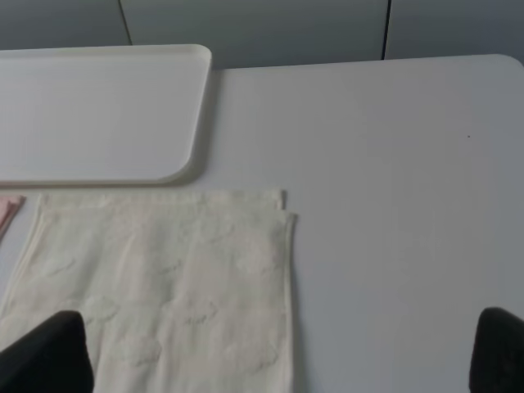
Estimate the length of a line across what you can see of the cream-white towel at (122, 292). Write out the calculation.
Physical span: about 24.9 cm
Endpoints: (6, 292), (289, 292)
Span in the image = 289 - 6 = 283 px
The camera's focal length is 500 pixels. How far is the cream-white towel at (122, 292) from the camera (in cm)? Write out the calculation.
Distance from the camera = focal length * physical span / span in the image = 500 * 24.9 / 283 = 44.0 cm
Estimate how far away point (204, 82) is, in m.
0.628
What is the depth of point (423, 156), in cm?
53.2
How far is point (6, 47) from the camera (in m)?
0.766
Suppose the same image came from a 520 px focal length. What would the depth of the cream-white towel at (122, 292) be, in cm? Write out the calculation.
Distance from the camera = focal length * physical span / span in the image = 520 * 24.9 / 283 = 45.8 cm
